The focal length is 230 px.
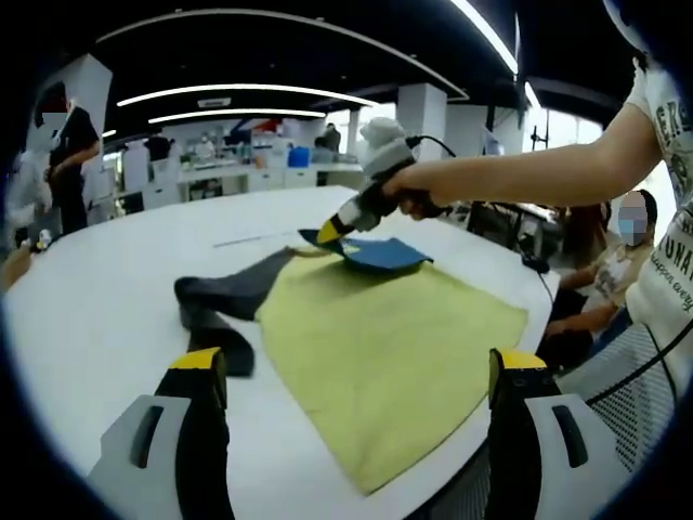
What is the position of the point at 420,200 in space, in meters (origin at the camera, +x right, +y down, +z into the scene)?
(0.078, -0.065, 0.268)

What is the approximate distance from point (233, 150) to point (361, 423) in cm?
623.5

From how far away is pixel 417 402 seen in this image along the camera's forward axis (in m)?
0.188

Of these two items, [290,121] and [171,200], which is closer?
[171,200]

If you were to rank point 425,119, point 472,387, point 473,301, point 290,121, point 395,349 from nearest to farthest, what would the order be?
point 472,387 < point 395,349 < point 473,301 < point 425,119 < point 290,121

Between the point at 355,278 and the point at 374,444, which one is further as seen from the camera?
the point at 355,278

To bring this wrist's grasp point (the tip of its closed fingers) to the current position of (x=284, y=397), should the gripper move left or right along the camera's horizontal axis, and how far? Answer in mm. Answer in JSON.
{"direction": "left", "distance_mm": 67}

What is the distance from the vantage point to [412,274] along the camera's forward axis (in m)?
0.422

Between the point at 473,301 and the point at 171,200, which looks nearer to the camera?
the point at 473,301

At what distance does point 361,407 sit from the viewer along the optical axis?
182mm

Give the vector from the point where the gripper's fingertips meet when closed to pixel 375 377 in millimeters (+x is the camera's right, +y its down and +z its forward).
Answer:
(22, 78, 92)

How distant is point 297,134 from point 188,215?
5.864m

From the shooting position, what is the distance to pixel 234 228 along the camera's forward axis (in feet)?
1.881

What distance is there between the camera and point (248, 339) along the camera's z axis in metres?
0.243

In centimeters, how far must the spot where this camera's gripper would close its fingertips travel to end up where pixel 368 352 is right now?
13.9

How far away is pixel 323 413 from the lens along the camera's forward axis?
6.81 inches

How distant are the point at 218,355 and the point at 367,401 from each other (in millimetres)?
153

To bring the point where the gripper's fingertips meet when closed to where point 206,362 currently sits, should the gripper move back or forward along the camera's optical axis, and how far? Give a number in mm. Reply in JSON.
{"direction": "back", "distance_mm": 41}

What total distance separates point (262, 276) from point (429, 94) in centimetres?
477.2

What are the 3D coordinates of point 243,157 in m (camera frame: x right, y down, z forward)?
(-2.822, -2.406, 4.862)

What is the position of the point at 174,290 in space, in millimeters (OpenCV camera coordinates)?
(-243, 48, 234)

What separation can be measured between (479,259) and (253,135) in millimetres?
6251

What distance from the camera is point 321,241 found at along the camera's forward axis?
33.6 cm

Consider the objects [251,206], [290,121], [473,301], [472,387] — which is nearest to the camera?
[472,387]

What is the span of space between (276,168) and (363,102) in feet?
13.451

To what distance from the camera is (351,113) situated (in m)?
5.371

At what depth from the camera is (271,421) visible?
155mm
